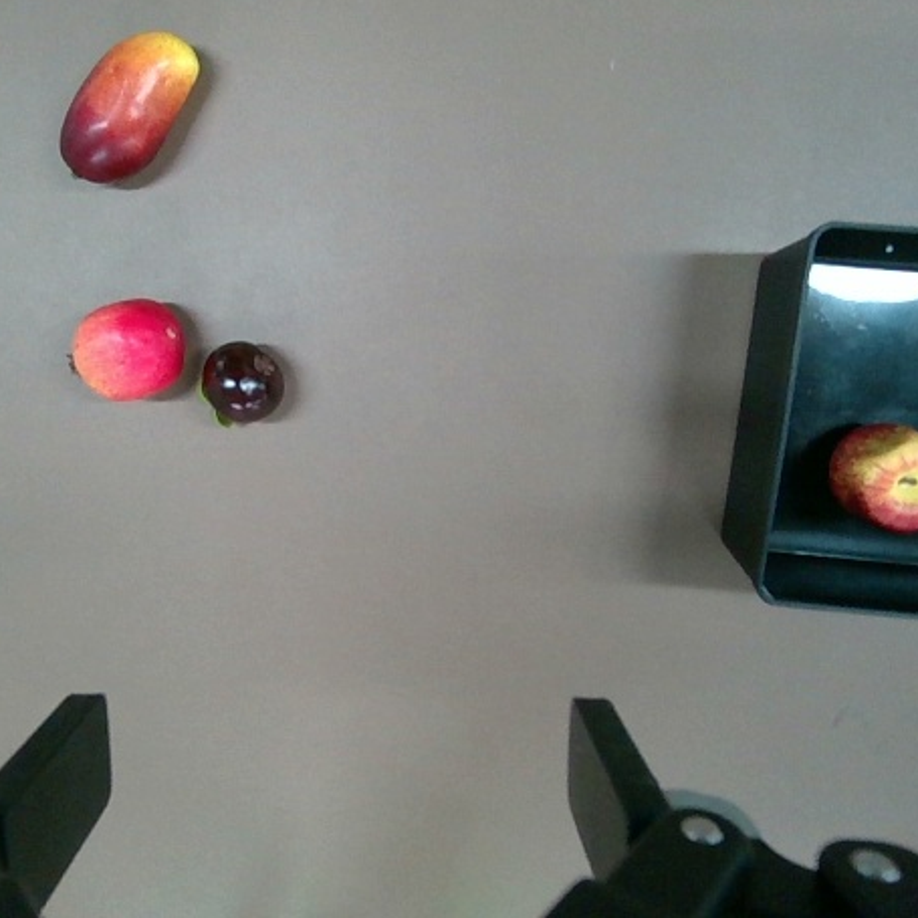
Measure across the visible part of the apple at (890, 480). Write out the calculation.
Real span ≈ 6.7 cm
Edges: (871, 520), (917, 430)
Span in pixels = √((917 - 871)² + (520 - 430)²) = 101 px
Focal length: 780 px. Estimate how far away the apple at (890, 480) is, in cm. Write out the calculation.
Depth = focal length × real span / span in pixels = 780 × 6.7 / 101 = 51.7 cm
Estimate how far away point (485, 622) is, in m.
0.628
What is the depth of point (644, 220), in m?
0.570
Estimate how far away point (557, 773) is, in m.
0.642
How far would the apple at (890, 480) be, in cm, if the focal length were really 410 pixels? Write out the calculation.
Depth = focal length × real span / span in pixels = 410 × 6.7 / 101 = 27.2 cm
